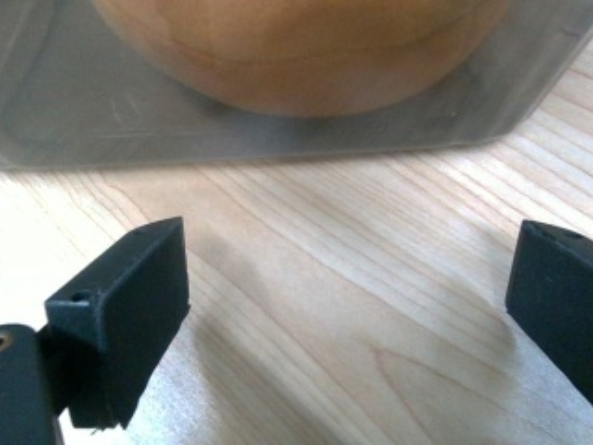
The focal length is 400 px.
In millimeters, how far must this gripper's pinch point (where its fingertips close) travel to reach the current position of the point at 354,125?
35

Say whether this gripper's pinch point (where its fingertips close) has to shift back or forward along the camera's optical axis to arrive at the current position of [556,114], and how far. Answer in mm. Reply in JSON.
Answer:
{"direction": "forward", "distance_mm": 22}

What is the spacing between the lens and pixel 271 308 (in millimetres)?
108

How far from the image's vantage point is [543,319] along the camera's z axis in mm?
77

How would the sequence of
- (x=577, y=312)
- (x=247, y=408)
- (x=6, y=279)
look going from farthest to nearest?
(x=6, y=279) → (x=247, y=408) → (x=577, y=312)

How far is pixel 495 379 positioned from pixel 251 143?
0.301 ft

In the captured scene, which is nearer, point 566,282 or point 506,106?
point 566,282

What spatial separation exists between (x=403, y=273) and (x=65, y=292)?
0.264 feet

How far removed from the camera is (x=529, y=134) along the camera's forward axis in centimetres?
13.1

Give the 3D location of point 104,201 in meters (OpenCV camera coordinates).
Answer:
(-0.060, -0.007, 0.128)

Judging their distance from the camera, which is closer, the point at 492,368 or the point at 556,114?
the point at 492,368

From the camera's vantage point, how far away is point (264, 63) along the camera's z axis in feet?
0.29

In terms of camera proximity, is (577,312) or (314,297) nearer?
(577,312)

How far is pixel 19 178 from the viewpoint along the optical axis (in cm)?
13.5

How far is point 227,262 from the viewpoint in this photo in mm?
115

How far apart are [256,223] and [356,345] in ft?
0.15

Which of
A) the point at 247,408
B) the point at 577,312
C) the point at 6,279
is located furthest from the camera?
the point at 6,279

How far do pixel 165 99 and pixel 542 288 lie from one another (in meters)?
0.10

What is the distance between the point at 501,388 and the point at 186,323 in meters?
0.08

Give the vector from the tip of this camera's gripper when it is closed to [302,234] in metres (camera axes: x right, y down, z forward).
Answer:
(-0.010, -0.003, 0.006)

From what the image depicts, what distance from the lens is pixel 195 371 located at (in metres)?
0.10

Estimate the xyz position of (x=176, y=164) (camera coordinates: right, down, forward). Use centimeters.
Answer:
(-3.9, -1.9, 13.3)

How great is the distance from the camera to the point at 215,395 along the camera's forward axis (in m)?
0.10

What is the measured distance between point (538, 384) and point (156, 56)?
0.383 feet

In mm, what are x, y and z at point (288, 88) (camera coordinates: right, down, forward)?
(-2, -32, 97)

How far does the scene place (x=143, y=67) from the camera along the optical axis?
93 mm

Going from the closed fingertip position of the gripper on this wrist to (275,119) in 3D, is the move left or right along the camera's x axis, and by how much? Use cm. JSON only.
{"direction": "left", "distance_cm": 1.8}
